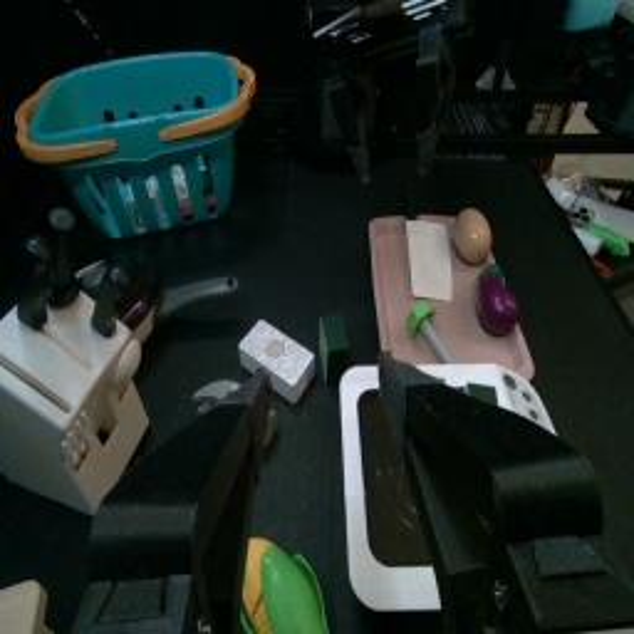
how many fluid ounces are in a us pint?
16 fluid ounces
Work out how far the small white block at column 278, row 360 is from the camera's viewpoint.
About 0.360 metres
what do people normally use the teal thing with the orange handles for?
carrying shopping or other items
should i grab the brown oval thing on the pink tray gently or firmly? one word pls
gently
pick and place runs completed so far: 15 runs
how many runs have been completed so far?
15 runs
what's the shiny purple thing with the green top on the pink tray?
a toy eggplant
